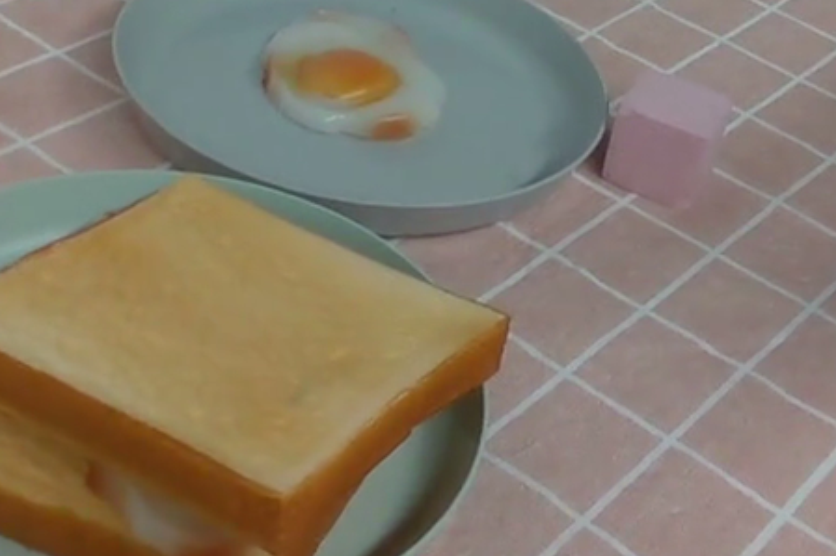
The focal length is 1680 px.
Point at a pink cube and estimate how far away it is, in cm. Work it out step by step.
Location: (673, 118)
Edge pixels: (641, 194), (685, 81)
Span in pixels = sqrt((685 - 641)^2 + (194 - 81)^2) = 121 px
Physical span: about 4.6 cm
Distance = focal length * physical span / span in pixels = 1680 * 4.6 / 121 = 63.9 cm
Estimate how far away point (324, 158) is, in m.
0.602
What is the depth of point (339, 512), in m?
0.427
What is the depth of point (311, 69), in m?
0.633
